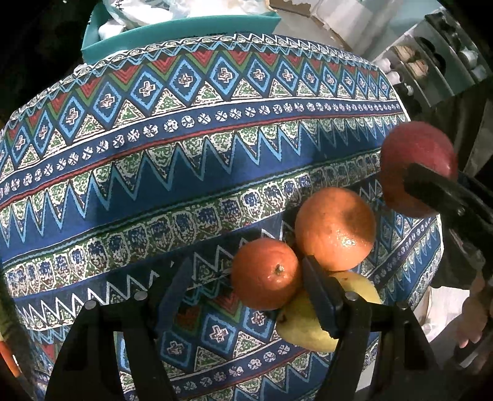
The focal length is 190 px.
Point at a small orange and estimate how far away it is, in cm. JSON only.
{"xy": [266, 272], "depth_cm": 10.1}
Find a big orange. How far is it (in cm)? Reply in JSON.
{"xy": [335, 228], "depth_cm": 11.0}
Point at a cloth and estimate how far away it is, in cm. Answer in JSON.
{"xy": [184, 160], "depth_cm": 13.6}
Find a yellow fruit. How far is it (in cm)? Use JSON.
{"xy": [302, 323], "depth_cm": 9.5}
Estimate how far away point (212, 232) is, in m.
0.135
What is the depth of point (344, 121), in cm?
19.3
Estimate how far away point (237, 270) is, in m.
0.109
